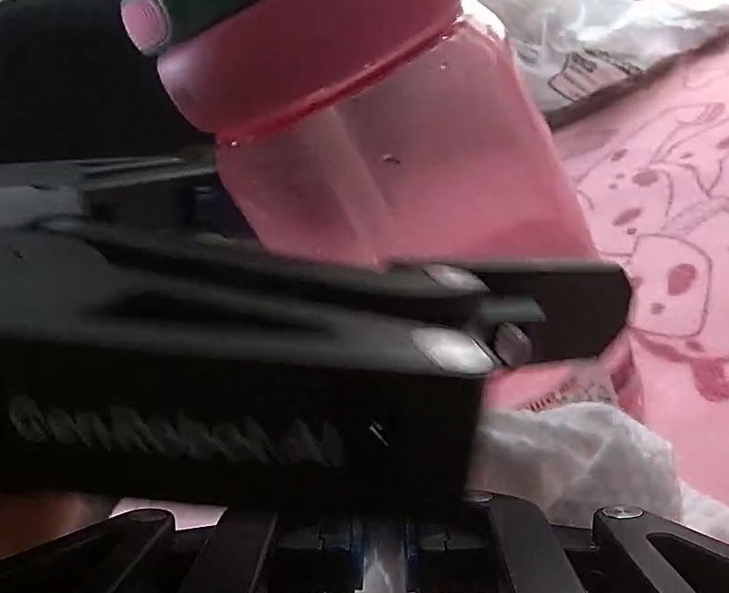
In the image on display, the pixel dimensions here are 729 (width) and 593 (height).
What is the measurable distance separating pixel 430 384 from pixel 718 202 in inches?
9.25

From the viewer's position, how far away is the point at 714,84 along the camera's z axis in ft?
1.073

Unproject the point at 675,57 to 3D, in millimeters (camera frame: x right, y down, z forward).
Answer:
(191, -150, 369)

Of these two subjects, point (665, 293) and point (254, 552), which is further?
point (665, 293)

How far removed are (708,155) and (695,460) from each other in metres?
0.172

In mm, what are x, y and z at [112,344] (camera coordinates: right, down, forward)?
(-27, 5, 70)

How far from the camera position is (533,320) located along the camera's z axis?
125 mm

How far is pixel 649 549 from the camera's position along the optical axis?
0.075 meters

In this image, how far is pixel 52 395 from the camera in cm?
7.0

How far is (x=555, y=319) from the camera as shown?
0.129m

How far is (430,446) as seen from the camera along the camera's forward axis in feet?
0.252

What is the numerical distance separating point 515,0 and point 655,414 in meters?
0.244

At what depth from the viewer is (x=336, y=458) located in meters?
0.076

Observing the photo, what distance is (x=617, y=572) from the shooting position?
0.076 m

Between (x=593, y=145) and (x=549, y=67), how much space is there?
0.159 feet

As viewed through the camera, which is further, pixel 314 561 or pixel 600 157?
pixel 600 157

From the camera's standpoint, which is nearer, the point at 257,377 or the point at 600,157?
the point at 257,377

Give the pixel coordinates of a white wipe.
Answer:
[591, 458]
